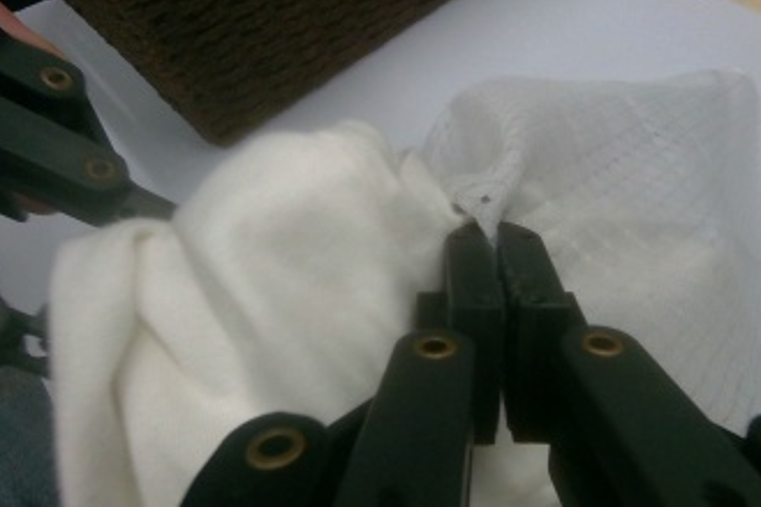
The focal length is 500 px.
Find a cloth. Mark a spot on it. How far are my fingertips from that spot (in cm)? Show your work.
Where the fingertips would meet: pixel (483, 258), depth ~ 11.2 cm
Cloth: pixel (267, 265), depth ~ 10.4 cm
Ahead = object depth - fingertip depth = 10.4 - 11.2 = -0.8 cm
Right of the fingertips ~ -4.5 cm
Down from the fingertips ~ 0.1 cm
Straight-line distance = sqrt(ahead**2 + right**2 + down**2) = sqrt((-0.8)**2 + (-4.5)**2 + 0.1**2) = 4.6 cm
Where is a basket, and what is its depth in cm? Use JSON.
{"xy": [278, 21], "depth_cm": 28.8}
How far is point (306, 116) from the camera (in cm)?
32.7
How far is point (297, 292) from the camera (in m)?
0.105
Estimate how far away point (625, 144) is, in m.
0.201
